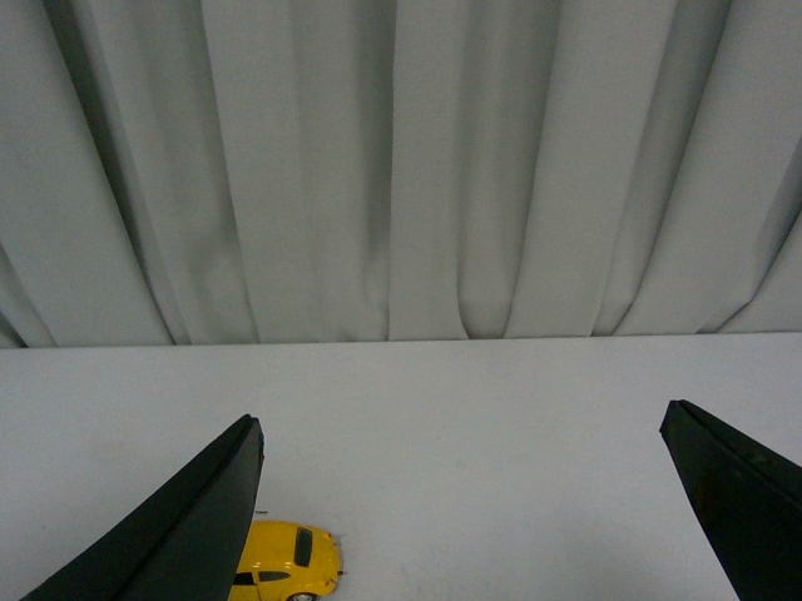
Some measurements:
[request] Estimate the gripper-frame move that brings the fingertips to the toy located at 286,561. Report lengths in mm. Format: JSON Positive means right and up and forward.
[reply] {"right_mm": -80, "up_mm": -221, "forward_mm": 111}
